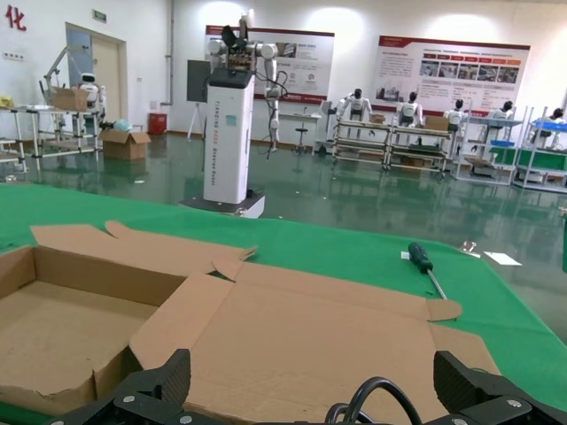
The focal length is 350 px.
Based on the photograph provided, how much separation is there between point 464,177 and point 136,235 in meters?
5.986

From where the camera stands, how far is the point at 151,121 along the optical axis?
21.587 ft

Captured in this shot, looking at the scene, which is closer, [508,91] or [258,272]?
[258,272]

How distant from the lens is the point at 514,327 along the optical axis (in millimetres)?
499

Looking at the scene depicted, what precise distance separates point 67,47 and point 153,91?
1697 mm

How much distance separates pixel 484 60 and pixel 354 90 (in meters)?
2.184

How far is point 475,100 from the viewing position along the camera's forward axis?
5973mm

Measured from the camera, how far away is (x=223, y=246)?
669 millimetres

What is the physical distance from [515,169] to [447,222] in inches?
109.06

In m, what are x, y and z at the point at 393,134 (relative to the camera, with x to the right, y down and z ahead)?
(1.830, -1.362, 5.852)

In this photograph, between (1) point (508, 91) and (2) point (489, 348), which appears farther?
(1) point (508, 91)

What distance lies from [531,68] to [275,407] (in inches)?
285.52

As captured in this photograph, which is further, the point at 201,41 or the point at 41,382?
the point at 201,41

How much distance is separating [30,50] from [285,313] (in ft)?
19.443

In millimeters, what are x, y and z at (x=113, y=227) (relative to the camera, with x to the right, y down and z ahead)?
(-340, 25, 685)

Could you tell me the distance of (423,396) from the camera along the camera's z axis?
1.028ft

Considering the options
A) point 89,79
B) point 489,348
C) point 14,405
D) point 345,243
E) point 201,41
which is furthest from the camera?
point 201,41

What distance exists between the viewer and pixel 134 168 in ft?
14.893

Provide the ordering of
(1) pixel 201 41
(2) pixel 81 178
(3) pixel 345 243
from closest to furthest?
(3) pixel 345 243
(2) pixel 81 178
(1) pixel 201 41

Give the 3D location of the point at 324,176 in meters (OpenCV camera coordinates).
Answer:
(0.561, -0.545, 4.984)

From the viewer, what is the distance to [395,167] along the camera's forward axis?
599.7cm

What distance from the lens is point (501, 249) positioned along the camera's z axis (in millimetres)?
3029

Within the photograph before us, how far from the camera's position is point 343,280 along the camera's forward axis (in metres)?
0.556
